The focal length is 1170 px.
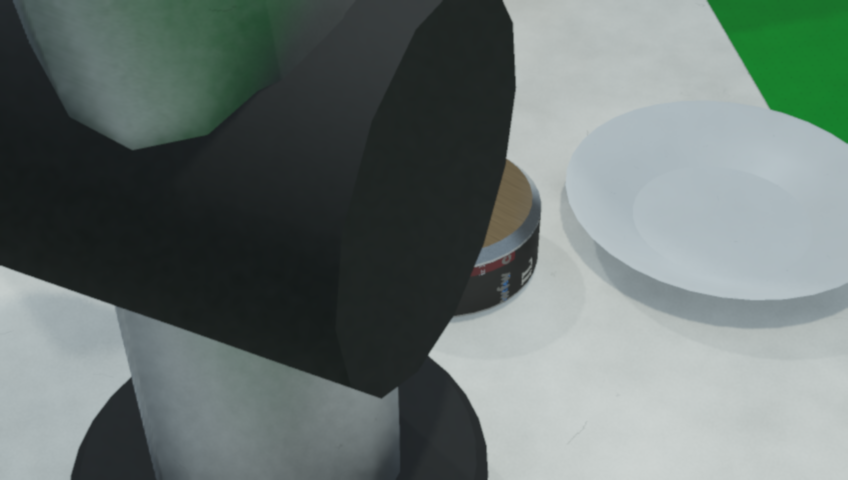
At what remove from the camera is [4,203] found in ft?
0.905

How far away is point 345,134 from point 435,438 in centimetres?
17.6

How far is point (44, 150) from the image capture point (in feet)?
0.865

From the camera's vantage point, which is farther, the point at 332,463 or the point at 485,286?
the point at 485,286

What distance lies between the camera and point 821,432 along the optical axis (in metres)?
0.437

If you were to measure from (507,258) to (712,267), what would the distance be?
0.095 m

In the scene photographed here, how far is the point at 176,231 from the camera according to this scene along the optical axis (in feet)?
0.843

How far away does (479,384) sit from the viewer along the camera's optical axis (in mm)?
456

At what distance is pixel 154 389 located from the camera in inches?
12.72

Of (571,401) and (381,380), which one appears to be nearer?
(381,380)

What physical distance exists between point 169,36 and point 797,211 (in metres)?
0.372

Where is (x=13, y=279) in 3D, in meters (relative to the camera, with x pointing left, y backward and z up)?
(0.176, -0.504, -0.017)

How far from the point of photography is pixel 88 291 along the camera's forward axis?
0.289 meters

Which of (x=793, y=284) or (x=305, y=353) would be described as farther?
(x=793, y=284)

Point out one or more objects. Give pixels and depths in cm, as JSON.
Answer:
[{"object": "plate", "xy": [717, 198], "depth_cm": 53.8}]

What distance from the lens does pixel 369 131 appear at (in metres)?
0.237

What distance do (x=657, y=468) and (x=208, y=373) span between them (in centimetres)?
19.0

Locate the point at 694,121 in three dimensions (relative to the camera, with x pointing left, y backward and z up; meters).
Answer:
(-0.130, -0.565, 0.057)
